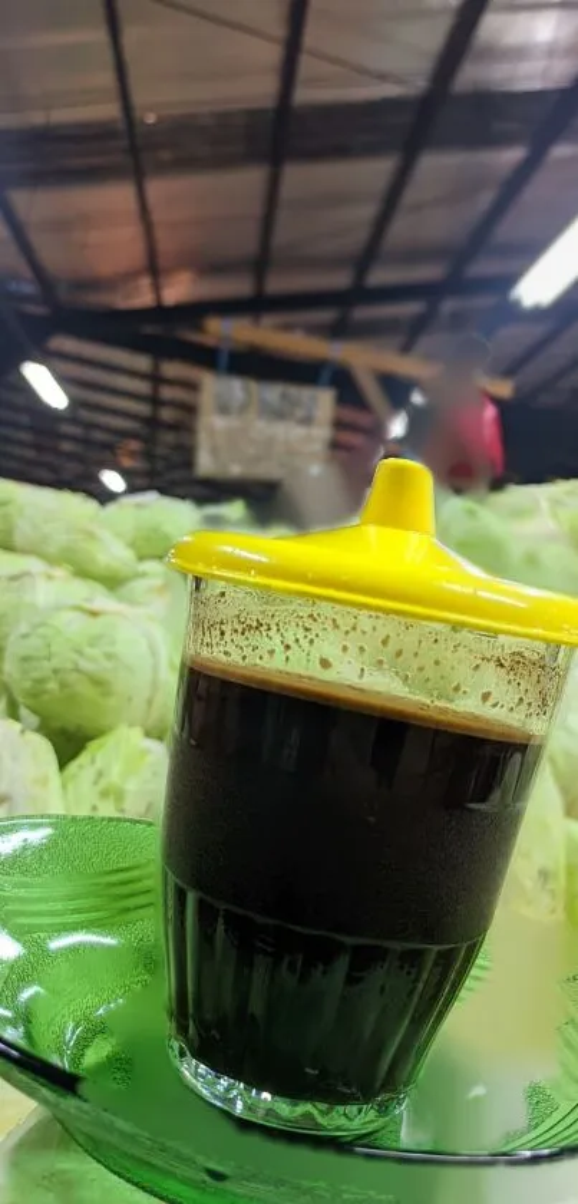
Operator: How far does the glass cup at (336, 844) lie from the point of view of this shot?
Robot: about 31.0 centimeters
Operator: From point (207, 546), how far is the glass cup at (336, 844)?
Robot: about 6.2 centimeters
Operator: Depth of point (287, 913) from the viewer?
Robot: about 31.4 centimeters
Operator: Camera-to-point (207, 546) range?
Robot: about 31.5 centimeters
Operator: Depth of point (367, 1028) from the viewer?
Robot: about 32.5 centimeters
